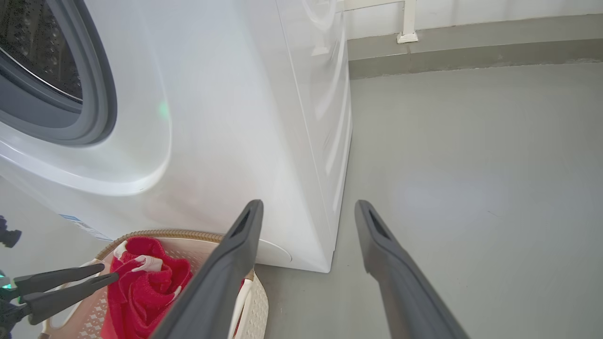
Work out how far pixel (478, 303) is from the camera's viewpoint.
[A] 35.9 cm
[B] 66.6 cm
A
Distance between the wall skirting at (471, 47) and pixel (492, 285) please
[A] 82.8 cm
[B] 45.2 cm
A
Report the point-to-point distance between pixel (450, 265) and pixel (478, 303).
[A] 71.8 cm
[B] 7.0 cm
[C] 33.0 cm
[D] 15.1 cm
B
Depth comparison between the wall skirting at (471, 47) and pixel (239, 44): which is farther?
[A] pixel (239, 44)
[B] the wall skirting at (471, 47)
B
depth from camera for pixel (190, 257)
[A] 41.9 cm
[B] 263.2 cm
[C] 77.4 cm
[D] 142.7 cm
A
I need to know which of pixel (492, 285) and pixel (326, 35) is farther from the camera.
[A] pixel (492, 285)
[B] pixel (326, 35)
A
How far is pixel (450, 265) from me, looking through this camera?
[A] 40.8 cm
[B] 76.5 cm
A
